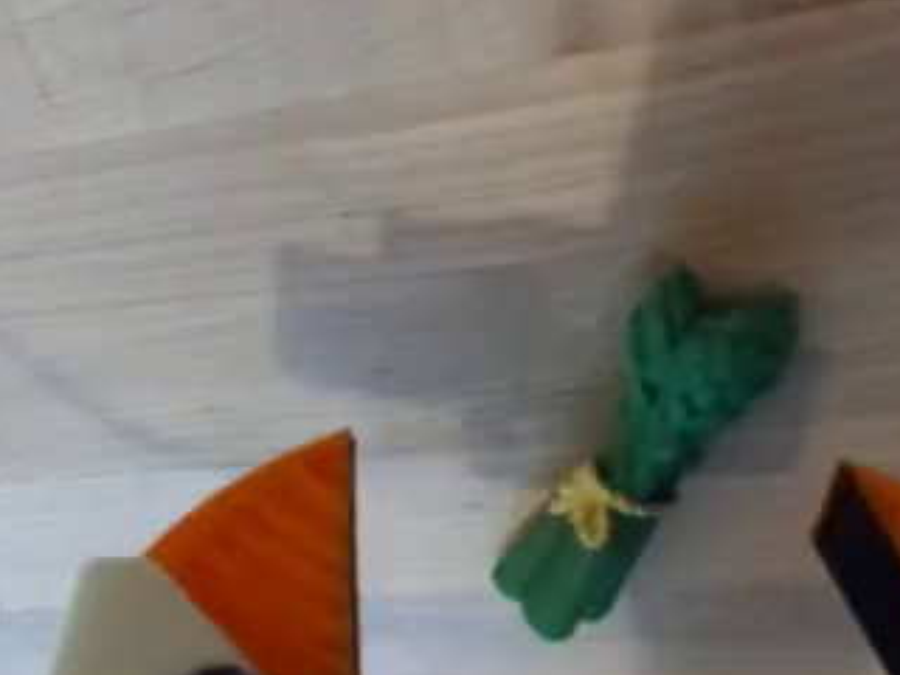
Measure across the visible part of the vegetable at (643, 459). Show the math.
Real size ≈ 9.4 cm
Edges: (547, 640), (733, 293)
Size in the image = √((733 - 547)² + (640 - 293)²) = 394 px
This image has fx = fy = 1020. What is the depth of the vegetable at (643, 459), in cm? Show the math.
Distance = focal length × real size / size in the image = 1020 × 9.4 / 394 = 24.3 cm
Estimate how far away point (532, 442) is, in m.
0.259
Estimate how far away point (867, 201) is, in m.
0.214
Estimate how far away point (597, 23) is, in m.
0.208
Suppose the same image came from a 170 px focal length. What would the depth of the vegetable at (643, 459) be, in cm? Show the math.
Distance = focal length × real size / size in the image = 170 × 9.4 / 394 = 4.1 cm
